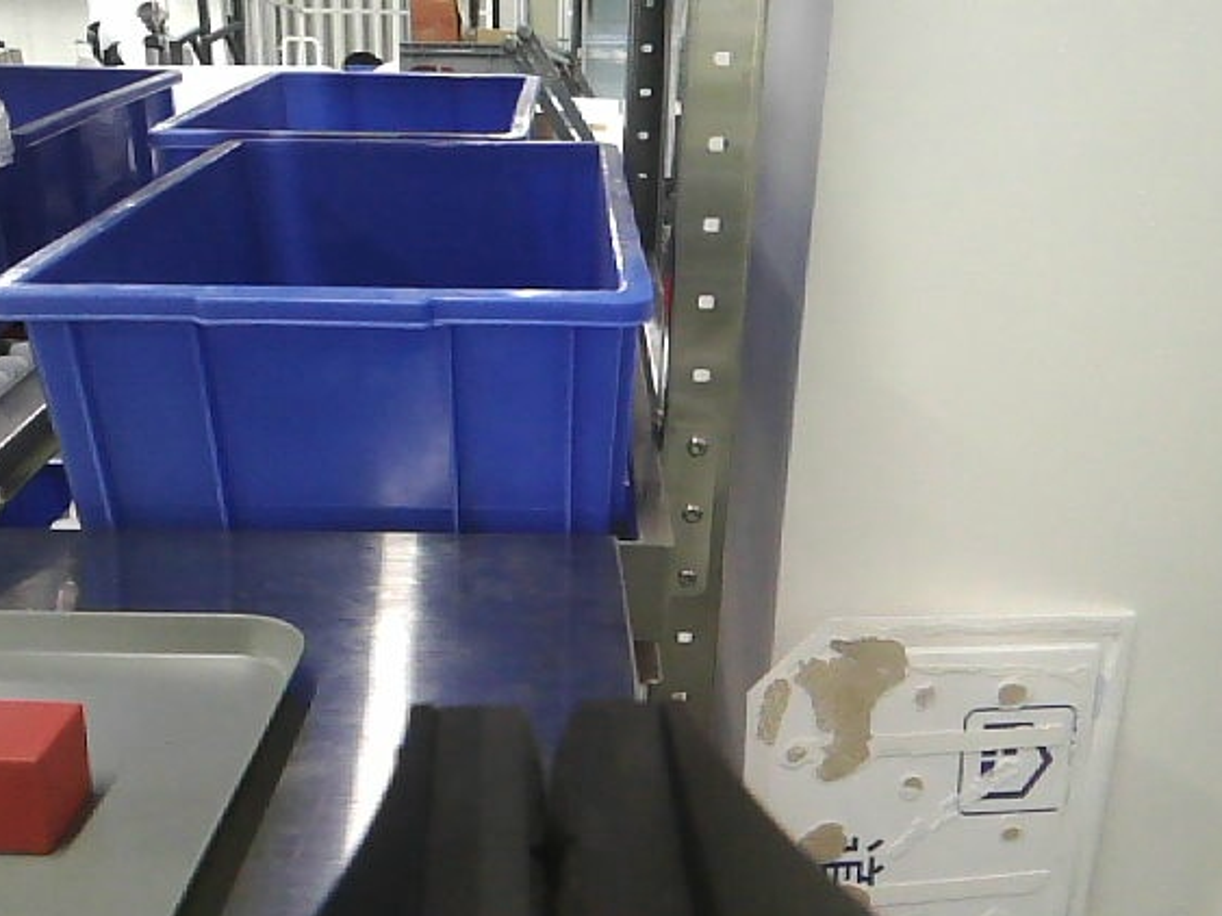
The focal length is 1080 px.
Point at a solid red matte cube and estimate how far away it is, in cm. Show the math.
Pixel: (9, 769)
Opposite edges: (7, 702), (7, 851)
Span in pixels = 851 − 702 = 149 px
True span ≈ 4.6 cm
Depth = focal length × true span ÷ span in pixels = 1080 × 4.6 ÷ 149 = 33.3 cm
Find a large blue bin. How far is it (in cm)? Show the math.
Pixel: (313, 335)
Opposite edges: (30, 331), (634, 338)
Span in pixels = √((634 − 30)² + (338 − 331)²) = 604 px
True span ≈ 31.8 cm
Depth = focal length × true span ÷ span in pixels = 1080 × 31.8 ÷ 604 = 56.9 cm
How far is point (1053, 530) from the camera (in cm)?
83.8
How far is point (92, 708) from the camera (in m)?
0.426
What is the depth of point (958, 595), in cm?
85.3
